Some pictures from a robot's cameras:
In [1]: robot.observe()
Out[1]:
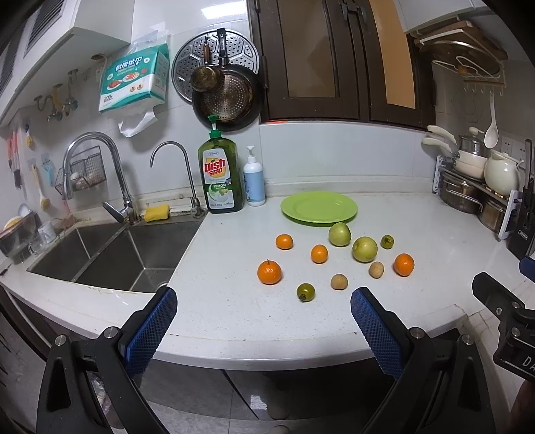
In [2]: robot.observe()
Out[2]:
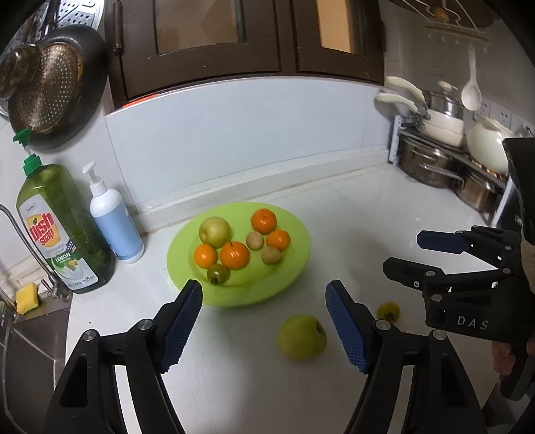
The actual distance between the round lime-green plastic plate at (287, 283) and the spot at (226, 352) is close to 11.3 centimetres.
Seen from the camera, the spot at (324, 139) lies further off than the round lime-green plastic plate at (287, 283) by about 22.6 centimetres.
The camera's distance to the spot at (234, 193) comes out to 43.4 centimetres.
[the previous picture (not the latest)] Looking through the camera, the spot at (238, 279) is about 36.6 centimetres away.
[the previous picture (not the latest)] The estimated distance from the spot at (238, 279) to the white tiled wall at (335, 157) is 53.4 centimetres.
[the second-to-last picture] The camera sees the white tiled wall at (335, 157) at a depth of 68.2 centimetres.
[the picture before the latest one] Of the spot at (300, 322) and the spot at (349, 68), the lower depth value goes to the spot at (300, 322).
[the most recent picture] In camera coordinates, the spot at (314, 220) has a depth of 38.0 centimetres.
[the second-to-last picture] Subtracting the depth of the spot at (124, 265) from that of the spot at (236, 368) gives -39.5 centimetres.
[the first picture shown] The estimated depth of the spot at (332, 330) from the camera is 25.1 centimetres.
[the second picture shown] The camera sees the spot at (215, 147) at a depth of 37.7 centimetres.
